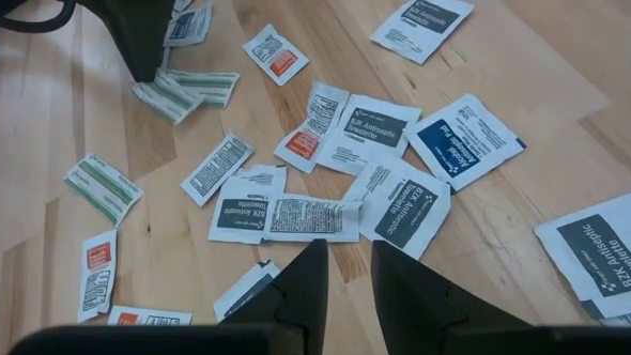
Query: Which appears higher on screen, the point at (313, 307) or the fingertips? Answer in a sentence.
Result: The fingertips are higher in the image.
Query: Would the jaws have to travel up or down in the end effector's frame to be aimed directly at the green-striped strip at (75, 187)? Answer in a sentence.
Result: For pointing at the green-striped strip at (75, 187), the required vertical shift in the gripper's own frame is down.
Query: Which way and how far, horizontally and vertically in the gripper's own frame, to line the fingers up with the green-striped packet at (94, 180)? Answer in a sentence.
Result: It's 20.2 centimeters to the left and 3.5 centimeters down.
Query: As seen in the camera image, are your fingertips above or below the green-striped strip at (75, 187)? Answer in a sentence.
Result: In the camera image, the fingertips are below the green-striped strip at (75, 187).
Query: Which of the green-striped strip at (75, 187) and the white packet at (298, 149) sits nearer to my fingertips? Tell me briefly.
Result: Looks like the white packet.
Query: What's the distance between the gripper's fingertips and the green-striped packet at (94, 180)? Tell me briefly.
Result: About 27.6 centimeters from the green-striped packet at (94, 180).
